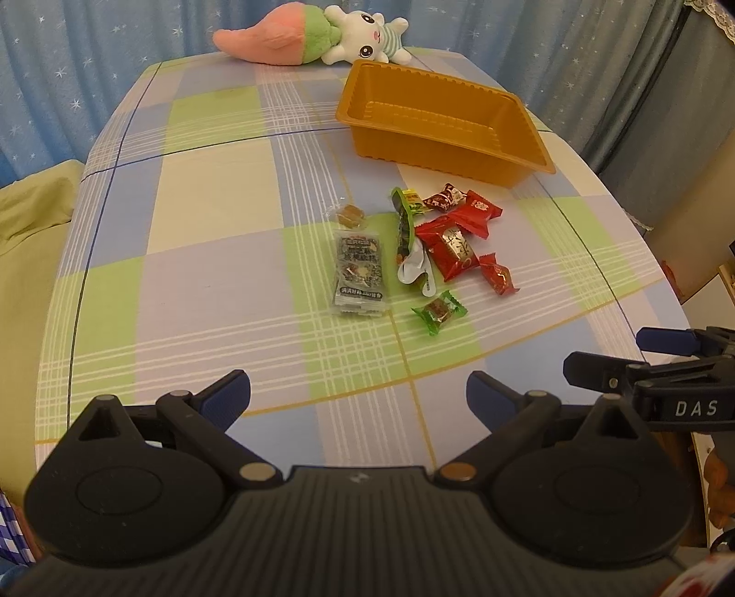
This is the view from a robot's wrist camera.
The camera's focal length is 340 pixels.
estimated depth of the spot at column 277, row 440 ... 23.0 cm
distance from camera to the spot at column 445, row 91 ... 46.4 cm
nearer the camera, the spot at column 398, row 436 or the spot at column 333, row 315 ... the spot at column 398, row 436
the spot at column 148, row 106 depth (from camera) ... 45.2 cm
